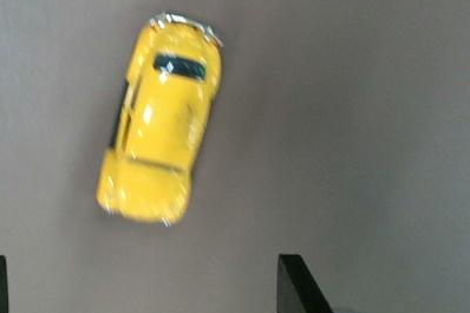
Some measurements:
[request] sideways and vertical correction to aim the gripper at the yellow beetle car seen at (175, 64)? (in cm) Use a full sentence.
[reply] Before approaching the yellow beetle car seen at (175, 64), the arm must first move 1.2 centimetres right and 6.9 centimetres up.
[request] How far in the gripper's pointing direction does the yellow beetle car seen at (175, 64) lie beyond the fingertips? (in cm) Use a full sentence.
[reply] Along the gripper's pointing direction, the yellow beetle car seen at (175, 64) lies ahead of the fingertips by 6.7 centimetres.
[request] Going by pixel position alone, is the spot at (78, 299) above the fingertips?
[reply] No.
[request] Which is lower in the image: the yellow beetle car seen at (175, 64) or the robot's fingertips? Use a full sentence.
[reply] In the image, the robot's fingertips appear lower than the yellow beetle car seen at (175, 64).
